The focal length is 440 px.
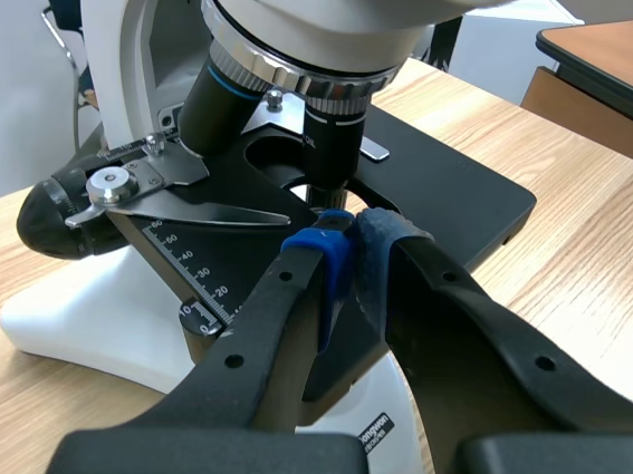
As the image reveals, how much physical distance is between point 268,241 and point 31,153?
146.1 centimetres

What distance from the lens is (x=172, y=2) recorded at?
0.183 meters

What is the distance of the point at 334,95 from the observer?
0.130 metres

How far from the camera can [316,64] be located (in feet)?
0.393

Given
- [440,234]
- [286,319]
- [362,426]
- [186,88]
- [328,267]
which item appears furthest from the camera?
[362,426]

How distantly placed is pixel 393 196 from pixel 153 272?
0.597 ft

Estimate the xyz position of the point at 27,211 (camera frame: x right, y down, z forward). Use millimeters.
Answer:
(-150, -13, 226)

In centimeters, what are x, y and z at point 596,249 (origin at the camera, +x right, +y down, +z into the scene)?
(28.1, 1.2, 43.5)

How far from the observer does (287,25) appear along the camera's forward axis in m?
0.112

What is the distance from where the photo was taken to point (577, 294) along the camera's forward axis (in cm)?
39.1

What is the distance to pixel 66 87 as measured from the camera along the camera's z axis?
1316mm

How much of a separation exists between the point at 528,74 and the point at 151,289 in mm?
1779

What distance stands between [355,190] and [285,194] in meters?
0.034

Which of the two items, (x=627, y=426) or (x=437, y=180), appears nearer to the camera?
(x=627, y=426)

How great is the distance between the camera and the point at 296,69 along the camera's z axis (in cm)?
12.2

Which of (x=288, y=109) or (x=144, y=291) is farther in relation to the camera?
(x=144, y=291)

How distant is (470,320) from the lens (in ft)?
0.262

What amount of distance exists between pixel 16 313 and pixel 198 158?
0.647ft

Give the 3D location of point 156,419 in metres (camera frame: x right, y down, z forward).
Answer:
(-0.022, 0.025, 0.061)

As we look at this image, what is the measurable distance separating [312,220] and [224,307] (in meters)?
0.049

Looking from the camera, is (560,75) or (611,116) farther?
(560,75)

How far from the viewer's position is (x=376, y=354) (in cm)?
13.9

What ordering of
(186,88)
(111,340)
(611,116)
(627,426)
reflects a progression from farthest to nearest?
(611,116)
(111,340)
(186,88)
(627,426)
